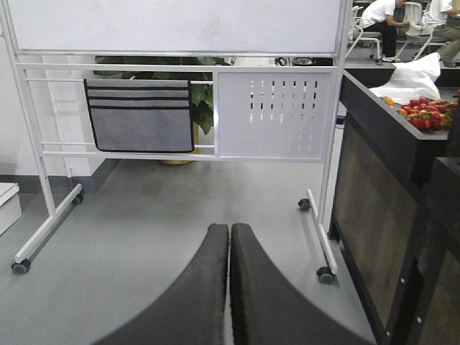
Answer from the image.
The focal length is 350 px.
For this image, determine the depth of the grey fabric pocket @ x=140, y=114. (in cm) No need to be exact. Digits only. 137
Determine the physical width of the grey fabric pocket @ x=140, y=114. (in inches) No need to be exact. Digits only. 16
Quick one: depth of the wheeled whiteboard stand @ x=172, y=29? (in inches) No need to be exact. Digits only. 49
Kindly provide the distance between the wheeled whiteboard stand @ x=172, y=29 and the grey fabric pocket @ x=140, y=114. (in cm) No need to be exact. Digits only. 34
